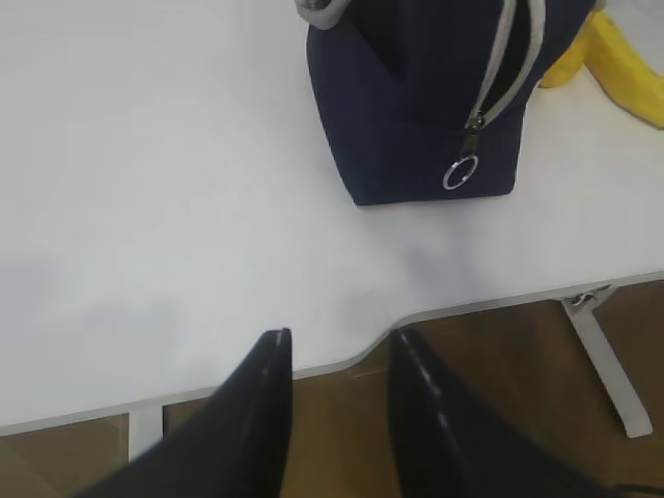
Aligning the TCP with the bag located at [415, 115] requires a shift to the right.
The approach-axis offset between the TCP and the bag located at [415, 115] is 225 mm.
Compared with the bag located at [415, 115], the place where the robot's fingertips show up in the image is lower.
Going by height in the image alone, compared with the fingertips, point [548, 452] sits lower.
